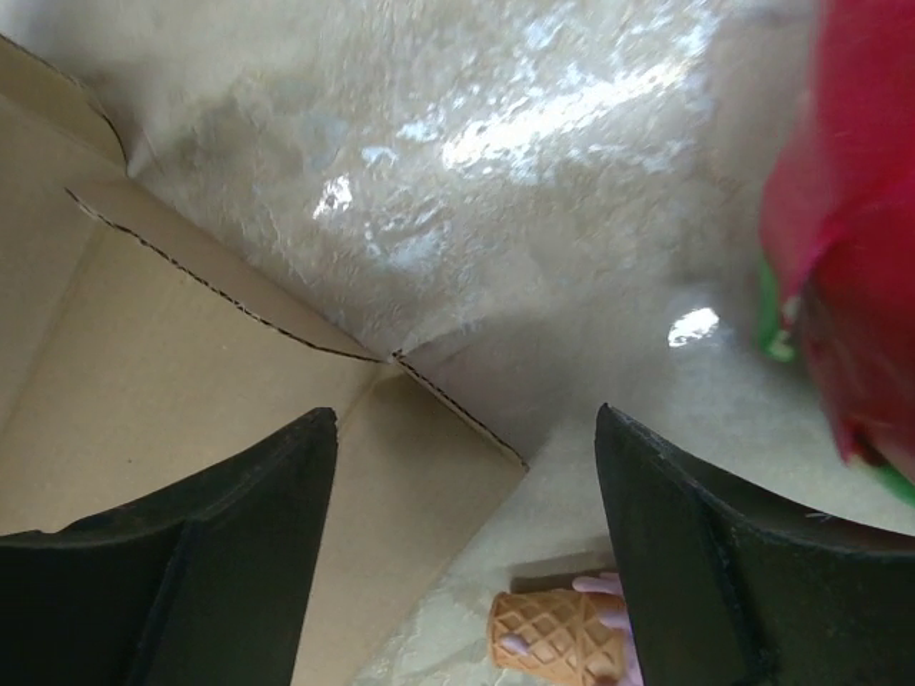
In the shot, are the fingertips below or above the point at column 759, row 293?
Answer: Below
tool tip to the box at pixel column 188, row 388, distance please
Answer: 89 millimeters
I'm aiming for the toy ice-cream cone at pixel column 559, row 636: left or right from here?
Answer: Right
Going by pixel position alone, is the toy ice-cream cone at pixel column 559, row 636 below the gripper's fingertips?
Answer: Yes
